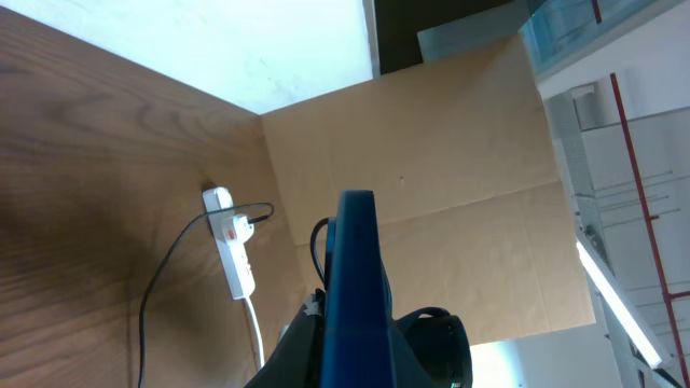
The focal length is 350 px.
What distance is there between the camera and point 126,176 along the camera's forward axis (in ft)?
1.49

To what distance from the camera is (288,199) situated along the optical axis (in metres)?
1.05

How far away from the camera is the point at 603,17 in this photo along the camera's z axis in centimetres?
262.4

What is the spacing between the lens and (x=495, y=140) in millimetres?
949

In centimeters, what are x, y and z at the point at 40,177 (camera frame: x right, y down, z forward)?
(-30.2, -1.7, 34.0)

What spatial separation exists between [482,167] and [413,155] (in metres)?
0.19

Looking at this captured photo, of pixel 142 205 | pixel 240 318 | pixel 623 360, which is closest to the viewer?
pixel 142 205

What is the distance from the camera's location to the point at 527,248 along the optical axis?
959 millimetres

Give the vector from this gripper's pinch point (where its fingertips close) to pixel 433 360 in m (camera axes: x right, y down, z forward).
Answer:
(0.065, 0.090, 0.165)

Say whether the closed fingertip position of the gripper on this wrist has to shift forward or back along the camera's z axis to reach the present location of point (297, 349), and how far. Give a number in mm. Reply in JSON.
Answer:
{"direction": "back", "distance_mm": 28}

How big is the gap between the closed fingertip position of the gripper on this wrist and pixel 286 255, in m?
0.90

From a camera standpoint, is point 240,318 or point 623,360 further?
point 623,360

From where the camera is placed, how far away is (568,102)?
3049 mm

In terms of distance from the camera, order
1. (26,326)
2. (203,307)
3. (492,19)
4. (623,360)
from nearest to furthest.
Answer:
(26,326)
(203,307)
(492,19)
(623,360)

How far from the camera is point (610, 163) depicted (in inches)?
111.34

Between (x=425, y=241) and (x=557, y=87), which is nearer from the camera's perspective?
(x=425, y=241)

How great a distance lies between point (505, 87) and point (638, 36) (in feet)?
5.50

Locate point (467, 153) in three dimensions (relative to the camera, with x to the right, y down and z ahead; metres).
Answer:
(0.328, -0.112, 0.963)

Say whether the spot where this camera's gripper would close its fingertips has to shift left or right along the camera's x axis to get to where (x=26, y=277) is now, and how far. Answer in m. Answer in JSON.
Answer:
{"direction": "left", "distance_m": 0.281}

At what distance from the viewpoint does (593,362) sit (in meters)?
3.33

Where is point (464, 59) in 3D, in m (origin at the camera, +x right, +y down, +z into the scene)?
(0.316, -0.367, 0.950)

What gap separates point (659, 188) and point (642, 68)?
951 mm

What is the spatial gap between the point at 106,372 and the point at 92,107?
1.005ft

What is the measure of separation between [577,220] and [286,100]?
3220 mm

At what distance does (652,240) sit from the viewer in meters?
2.81

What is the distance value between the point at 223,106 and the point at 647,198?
3347 mm

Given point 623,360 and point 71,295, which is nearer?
point 71,295
